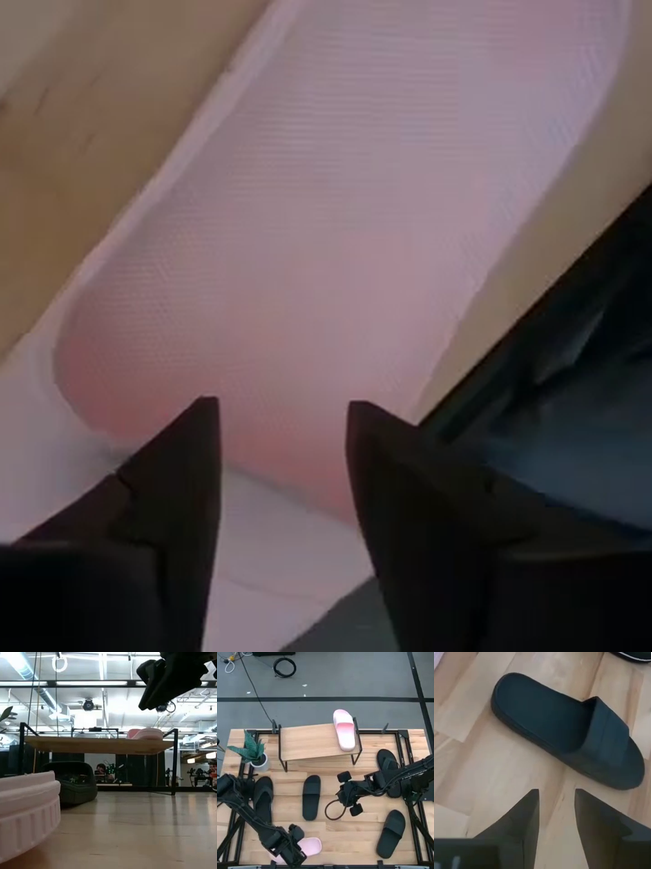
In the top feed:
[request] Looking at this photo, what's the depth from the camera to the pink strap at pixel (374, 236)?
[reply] 6.5 inches
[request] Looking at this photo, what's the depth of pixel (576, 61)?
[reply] 6.8 inches
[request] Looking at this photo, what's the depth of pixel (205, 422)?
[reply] 3.6 inches
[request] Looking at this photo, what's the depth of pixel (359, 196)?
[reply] 6.3 inches
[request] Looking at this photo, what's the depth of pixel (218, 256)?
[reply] 5.9 inches
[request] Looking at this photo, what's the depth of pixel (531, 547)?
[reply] 2.4 inches
